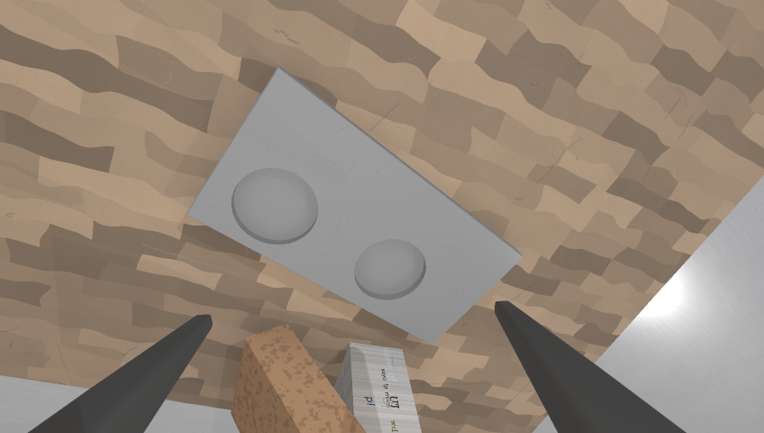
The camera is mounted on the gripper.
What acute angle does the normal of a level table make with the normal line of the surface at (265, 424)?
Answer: 55°
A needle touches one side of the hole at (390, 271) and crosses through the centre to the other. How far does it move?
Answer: 0.04 m
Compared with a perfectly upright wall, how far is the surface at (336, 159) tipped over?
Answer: 90°
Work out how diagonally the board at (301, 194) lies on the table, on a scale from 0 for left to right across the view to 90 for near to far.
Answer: 39°
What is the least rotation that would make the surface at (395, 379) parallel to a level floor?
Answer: 90°
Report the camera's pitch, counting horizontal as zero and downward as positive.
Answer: 63°
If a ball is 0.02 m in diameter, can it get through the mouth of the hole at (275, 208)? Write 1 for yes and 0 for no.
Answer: 1
